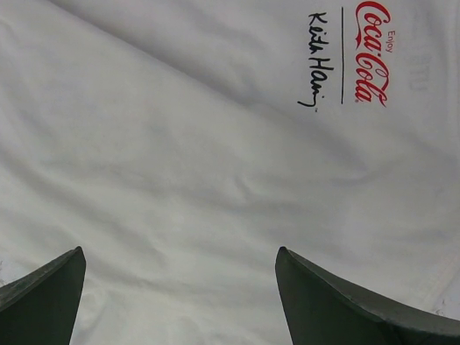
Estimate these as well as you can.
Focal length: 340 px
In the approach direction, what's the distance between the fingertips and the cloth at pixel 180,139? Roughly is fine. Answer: 14 cm
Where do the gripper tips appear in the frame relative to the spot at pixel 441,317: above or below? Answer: above
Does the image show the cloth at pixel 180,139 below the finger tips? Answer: no
